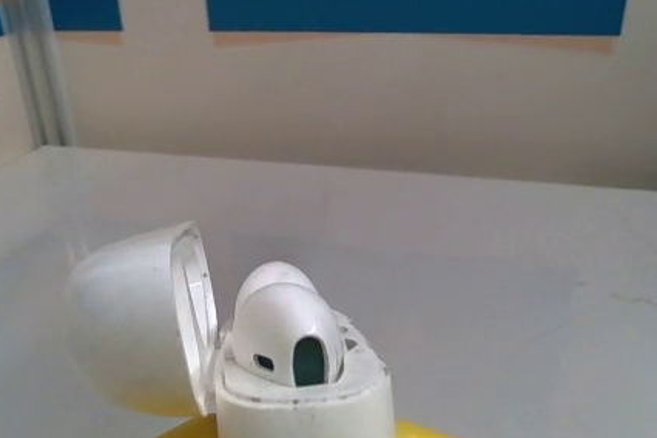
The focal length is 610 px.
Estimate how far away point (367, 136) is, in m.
0.665
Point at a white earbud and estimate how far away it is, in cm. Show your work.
Position in the image: (287, 338)
Edge pixels: (233, 325), (338, 325)
Span in the image = 338 - 233 = 105 px
Actual span ≈ 1.2 cm
Depth = focal length · actual span / span in the image = 610 · 1.2 / 105 = 7.0 cm
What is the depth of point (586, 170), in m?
0.609
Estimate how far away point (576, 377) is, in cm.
32.9
